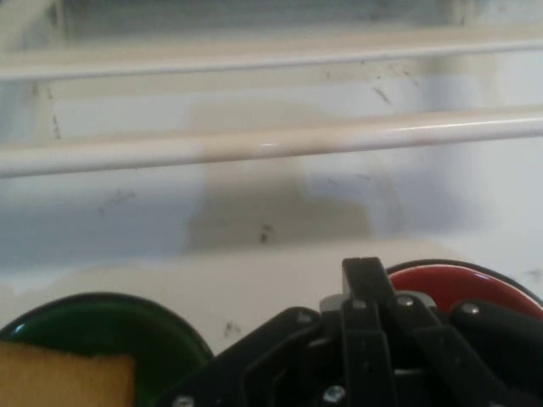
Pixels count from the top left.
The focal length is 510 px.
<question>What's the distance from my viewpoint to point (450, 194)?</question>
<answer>39.9cm</answer>
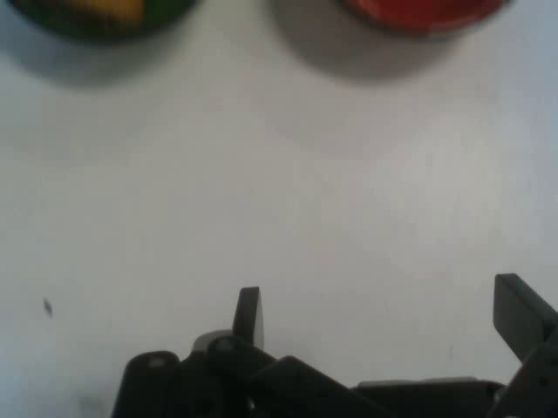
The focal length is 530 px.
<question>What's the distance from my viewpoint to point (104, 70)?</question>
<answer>36.8cm</answer>
